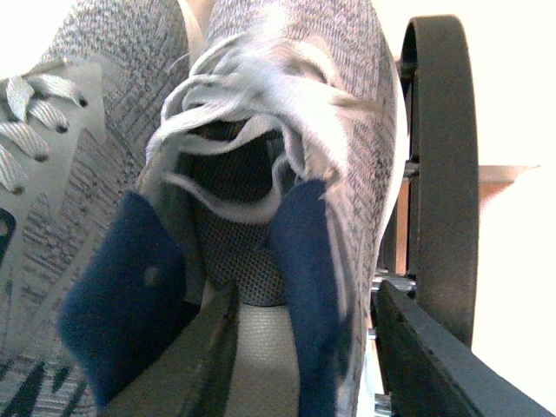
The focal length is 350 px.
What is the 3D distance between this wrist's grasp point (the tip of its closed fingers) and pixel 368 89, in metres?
0.07

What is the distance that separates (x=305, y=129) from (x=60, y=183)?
7.5 cm

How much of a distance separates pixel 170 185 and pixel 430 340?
74mm

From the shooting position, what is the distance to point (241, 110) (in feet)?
0.30

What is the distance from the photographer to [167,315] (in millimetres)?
91

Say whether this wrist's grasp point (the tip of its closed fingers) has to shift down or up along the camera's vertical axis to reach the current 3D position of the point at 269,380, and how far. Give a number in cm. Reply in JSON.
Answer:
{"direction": "down", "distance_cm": 2.2}

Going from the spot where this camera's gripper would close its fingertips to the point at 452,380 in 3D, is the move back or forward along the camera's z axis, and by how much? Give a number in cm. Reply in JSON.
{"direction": "back", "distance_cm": 3.8}

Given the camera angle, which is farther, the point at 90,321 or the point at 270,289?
the point at 270,289

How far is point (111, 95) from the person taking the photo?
12.6 cm

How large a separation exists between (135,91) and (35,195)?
5.8 centimetres

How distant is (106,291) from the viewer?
0.249ft

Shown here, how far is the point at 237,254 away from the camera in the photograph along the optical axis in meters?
0.11

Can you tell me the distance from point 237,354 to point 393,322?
1.69 inches

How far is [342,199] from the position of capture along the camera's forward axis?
0.269ft

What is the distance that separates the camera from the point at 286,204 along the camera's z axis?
7.6cm

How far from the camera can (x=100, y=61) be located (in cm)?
13.0

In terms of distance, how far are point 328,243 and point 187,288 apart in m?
0.05

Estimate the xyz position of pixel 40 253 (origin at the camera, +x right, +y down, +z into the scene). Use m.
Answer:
(-0.064, 0.011, 0.093)

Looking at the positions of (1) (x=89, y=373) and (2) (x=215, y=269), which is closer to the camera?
(1) (x=89, y=373)

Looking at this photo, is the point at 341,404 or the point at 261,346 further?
the point at 261,346

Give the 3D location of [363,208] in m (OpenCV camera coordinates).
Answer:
(0.023, -0.001, 0.095)

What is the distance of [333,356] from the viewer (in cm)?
7.4

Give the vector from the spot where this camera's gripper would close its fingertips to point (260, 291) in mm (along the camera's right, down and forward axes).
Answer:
(-13, 2, 7)

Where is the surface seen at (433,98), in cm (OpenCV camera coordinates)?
(5.0, -3.7, 11.1)

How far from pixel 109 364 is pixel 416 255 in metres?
0.08
